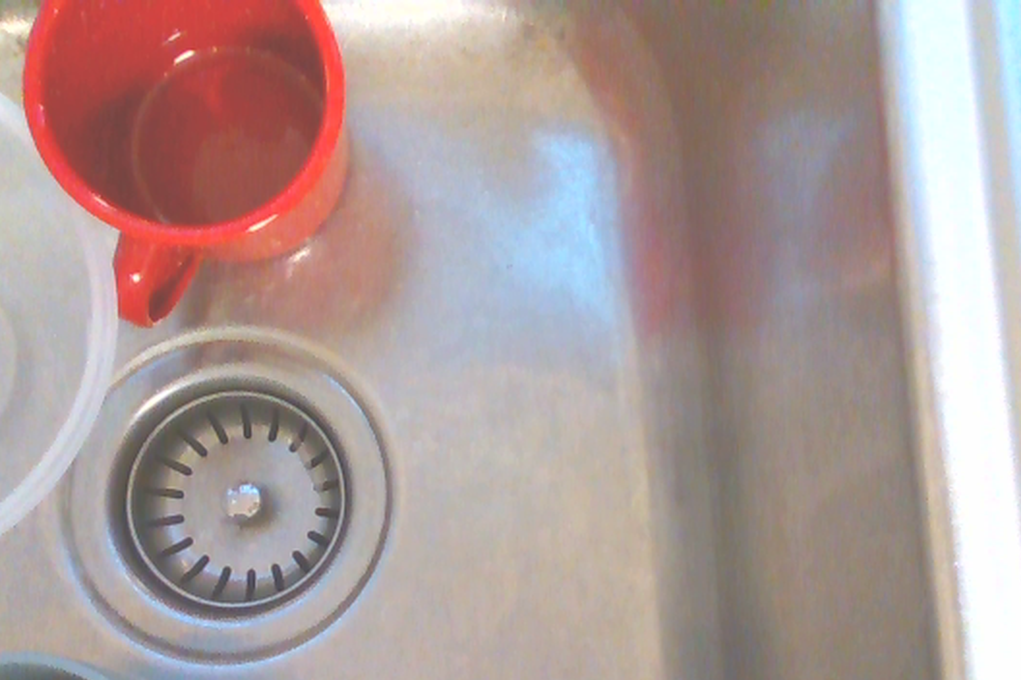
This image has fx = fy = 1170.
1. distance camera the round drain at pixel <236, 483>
15.8 inches
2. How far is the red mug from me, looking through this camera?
15.7 inches
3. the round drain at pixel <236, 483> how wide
2.9 inches
